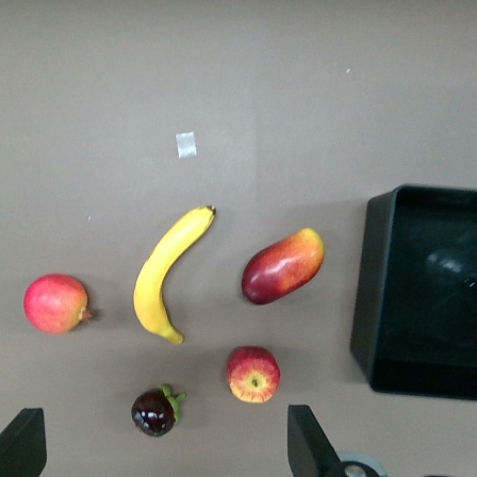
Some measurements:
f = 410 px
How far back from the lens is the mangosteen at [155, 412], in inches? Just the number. 21.1
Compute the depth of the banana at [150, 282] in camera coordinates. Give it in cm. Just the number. 53.0
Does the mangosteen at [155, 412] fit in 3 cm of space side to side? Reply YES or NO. NO
